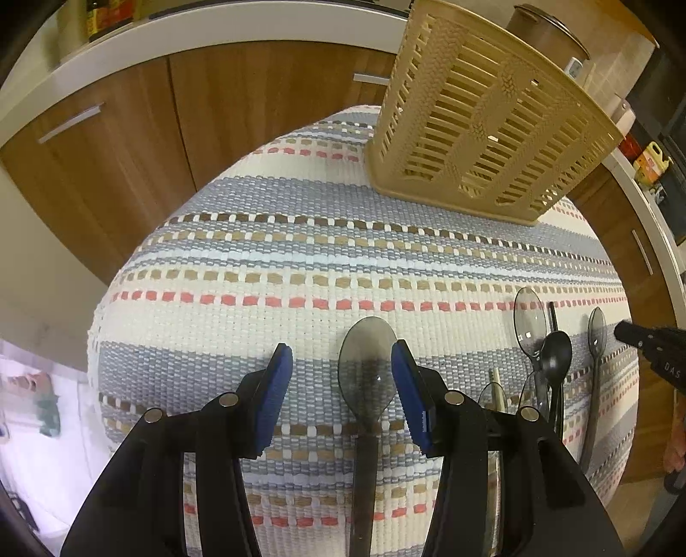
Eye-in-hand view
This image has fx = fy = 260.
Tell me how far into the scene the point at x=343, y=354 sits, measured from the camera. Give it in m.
0.138 m.
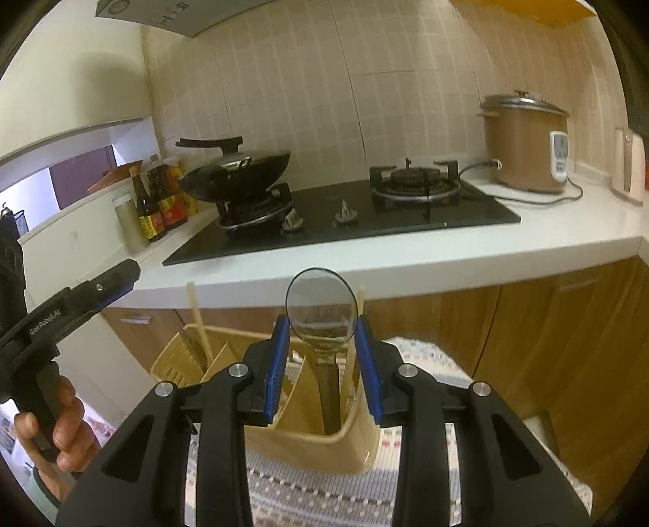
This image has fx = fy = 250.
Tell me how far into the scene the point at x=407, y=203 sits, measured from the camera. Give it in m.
0.475 m.
